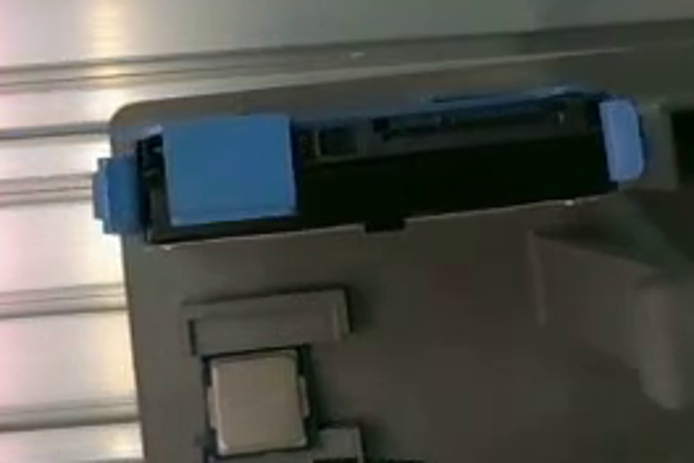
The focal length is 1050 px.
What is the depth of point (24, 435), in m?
0.369
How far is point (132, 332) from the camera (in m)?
0.363
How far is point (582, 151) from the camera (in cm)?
21.9
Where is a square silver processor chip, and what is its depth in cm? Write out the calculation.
Pixel: (258, 403)
Opposite edges: (252, 356), (262, 450)
Size in pixels = sqrt((262 - 252)^2 + (450 - 356)^2) = 95 px
True size: about 3.1 cm
Distance = focal length * true size / size in pixels = 1050 * 3.1 / 95 = 34.3 cm
